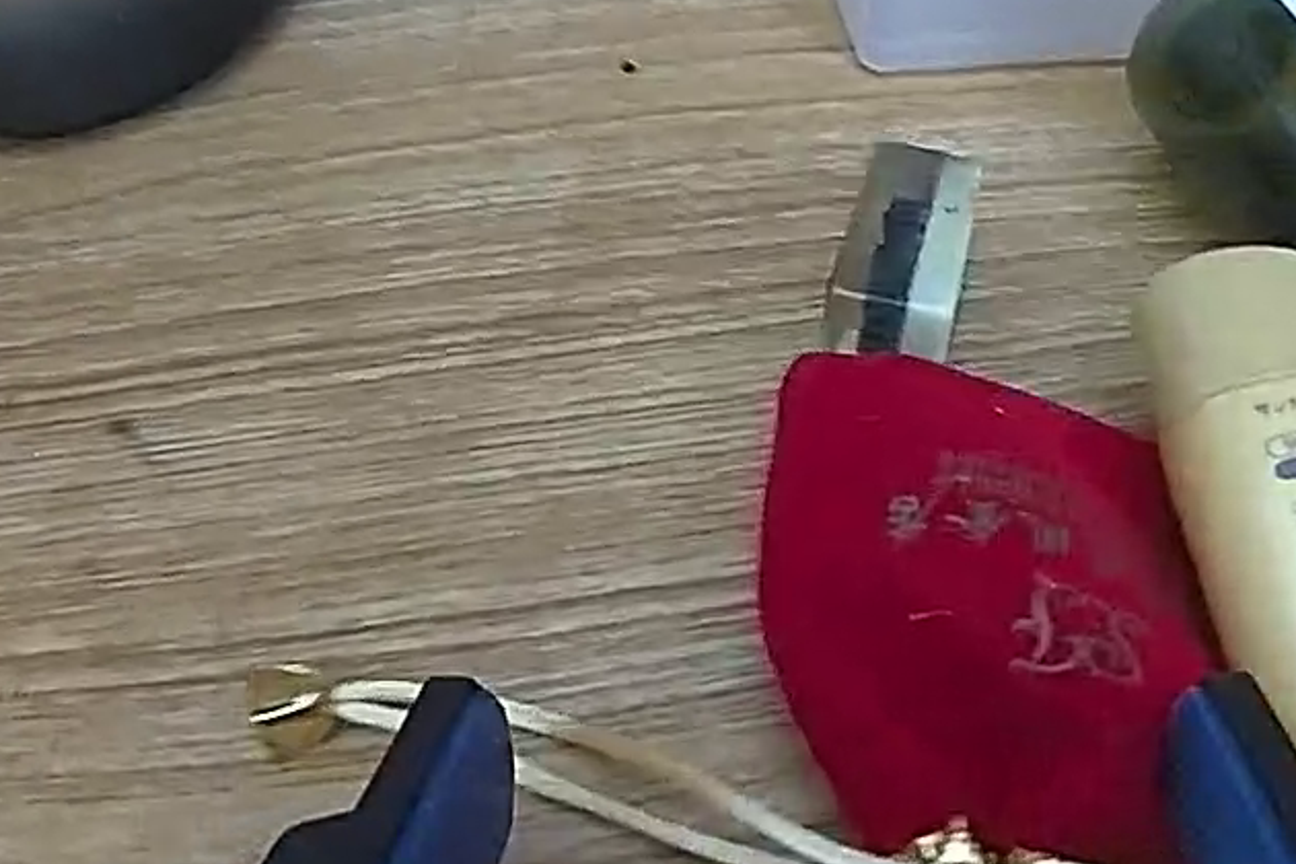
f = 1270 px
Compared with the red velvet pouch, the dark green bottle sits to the right in the photo.
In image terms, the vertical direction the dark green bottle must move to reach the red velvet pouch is down.
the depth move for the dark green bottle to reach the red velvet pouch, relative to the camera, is closer
